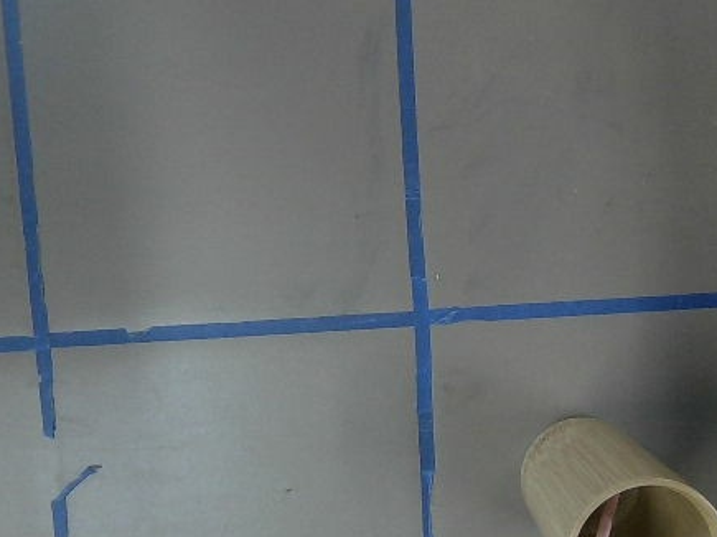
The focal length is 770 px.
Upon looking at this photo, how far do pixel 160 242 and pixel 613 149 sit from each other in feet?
0.962

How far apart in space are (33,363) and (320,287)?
19.2 cm

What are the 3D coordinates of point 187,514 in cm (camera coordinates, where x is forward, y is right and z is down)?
(50.5, -11.3, 16.3)

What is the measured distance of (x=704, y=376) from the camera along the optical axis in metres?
0.488

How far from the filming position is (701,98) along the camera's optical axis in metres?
0.479

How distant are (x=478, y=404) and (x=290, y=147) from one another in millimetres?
204

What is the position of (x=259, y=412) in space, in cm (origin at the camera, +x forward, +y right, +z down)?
(49.9, -6.4, 9.4)

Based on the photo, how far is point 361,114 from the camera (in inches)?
19.20

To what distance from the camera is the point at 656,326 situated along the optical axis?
48.7 cm

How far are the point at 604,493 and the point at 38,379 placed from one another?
0.357 meters

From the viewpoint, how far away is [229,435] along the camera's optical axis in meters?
0.501

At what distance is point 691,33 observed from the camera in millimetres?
477

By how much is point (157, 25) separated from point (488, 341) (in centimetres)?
28.6

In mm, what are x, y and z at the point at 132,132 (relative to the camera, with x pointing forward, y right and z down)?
(494, -141, -85)

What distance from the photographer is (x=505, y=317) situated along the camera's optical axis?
491 millimetres

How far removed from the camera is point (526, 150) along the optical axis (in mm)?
485

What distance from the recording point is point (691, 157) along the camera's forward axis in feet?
1.579

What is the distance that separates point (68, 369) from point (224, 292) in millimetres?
114
